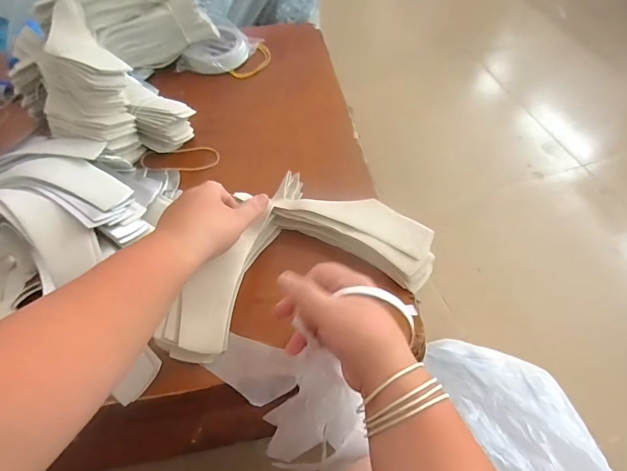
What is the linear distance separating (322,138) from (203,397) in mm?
466

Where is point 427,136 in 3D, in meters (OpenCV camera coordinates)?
(0.413, -0.357, 1.462)

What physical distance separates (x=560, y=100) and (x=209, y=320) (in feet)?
7.172

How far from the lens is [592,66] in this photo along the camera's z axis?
183.1 centimetres

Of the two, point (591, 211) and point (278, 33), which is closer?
point (278, 33)

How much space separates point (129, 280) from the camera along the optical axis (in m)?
0.293

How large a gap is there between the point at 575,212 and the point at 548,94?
1.180m

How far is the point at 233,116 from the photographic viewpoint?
0.604m

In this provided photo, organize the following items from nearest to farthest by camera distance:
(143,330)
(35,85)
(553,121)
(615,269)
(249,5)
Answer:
(143,330) < (35,85) < (615,269) < (249,5) < (553,121)

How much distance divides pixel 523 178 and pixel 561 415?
2.426 ft

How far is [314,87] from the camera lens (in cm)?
62.9

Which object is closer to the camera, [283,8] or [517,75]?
[283,8]

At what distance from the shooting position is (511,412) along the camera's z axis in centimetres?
52.8

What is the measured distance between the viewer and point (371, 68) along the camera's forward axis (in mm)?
1932

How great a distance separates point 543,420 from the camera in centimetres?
50.1

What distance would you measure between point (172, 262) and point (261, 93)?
39.4cm

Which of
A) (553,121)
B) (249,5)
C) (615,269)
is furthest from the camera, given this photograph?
(553,121)

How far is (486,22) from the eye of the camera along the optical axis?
191.9 cm

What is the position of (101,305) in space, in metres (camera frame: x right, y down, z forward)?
(-0.143, 0.047, 0.272)

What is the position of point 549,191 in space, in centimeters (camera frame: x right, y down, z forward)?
(64.7, -12.1, 110.4)

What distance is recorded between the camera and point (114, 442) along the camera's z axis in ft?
2.082

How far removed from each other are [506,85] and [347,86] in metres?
0.874
